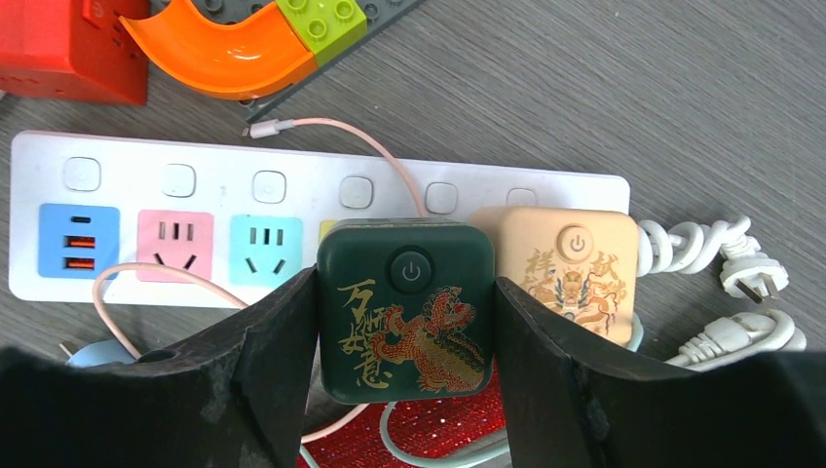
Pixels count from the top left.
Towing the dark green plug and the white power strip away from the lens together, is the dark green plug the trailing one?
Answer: yes
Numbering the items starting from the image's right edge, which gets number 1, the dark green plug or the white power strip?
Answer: the dark green plug
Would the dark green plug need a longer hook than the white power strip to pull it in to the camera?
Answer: no
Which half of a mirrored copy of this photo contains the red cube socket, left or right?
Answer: right
